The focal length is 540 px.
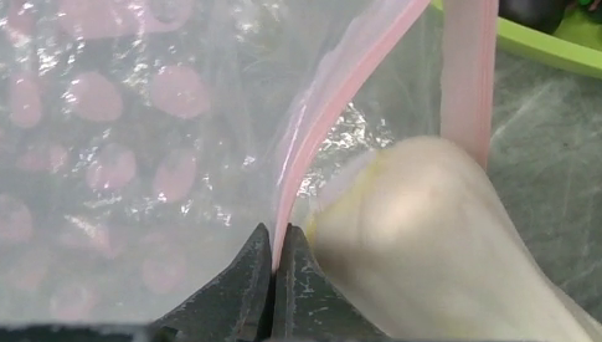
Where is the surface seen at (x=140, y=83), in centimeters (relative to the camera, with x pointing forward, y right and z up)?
(31.5, -9.4, 5.1)

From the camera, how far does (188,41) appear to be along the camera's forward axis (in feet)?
1.024

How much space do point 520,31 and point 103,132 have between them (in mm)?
234

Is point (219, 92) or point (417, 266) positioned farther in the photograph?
point (219, 92)

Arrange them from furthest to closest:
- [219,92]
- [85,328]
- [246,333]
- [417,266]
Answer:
[219,92], [417,266], [246,333], [85,328]

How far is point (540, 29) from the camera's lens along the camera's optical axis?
0.959 feet

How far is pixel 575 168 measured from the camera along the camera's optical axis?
12.86 inches

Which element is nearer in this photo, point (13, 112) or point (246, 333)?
point (246, 333)

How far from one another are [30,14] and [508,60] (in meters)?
0.303

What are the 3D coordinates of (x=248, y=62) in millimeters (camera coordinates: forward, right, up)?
(307, -30, 62)

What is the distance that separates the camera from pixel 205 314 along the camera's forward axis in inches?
3.31

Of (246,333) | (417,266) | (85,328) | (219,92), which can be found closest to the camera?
(85,328)

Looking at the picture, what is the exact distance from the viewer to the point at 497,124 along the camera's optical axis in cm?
33.4

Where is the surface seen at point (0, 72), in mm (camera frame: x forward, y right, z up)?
(332, -186, 61)

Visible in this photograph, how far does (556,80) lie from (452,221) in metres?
0.231

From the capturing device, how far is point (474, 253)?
14.8 cm

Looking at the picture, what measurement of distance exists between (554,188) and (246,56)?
0.665ft

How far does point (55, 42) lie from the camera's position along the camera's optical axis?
0.329 meters

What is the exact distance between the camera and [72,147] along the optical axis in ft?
1.038

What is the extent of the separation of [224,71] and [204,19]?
34 mm

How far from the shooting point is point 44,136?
0.320 m

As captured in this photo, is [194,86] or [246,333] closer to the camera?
[246,333]

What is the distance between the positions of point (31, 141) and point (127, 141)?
60 mm
